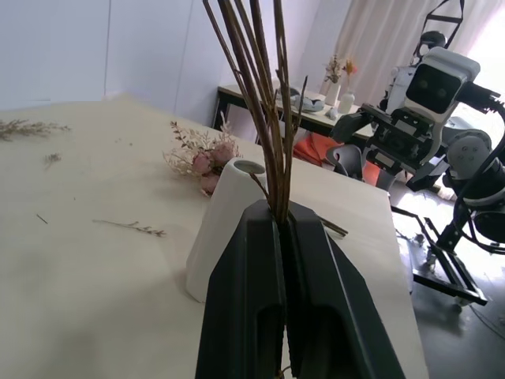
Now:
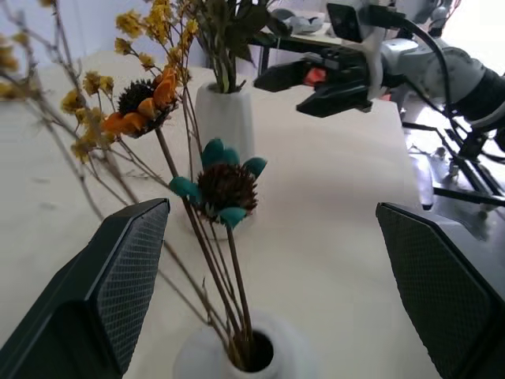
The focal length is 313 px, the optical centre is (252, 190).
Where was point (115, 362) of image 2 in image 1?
on the gripper
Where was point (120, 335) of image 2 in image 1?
on the gripper
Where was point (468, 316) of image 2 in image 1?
on the gripper
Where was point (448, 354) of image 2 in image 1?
on the gripper
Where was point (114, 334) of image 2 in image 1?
on the gripper
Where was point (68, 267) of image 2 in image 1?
on the gripper
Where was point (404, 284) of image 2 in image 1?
on the gripper
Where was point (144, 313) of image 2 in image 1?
on the gripper
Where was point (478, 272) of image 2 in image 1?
on the gripper
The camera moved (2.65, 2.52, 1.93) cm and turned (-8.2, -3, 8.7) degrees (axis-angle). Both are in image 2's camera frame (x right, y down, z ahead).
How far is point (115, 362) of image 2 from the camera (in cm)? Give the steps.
Same point in image 1: it moves with the camera, so can't triangulate
Estimated depth ≈ 6.6 cm
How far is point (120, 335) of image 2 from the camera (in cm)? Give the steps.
Same point in image 1: it moves with the camera, so can't triangulate
Estimated depth ≈ 6.7 cm
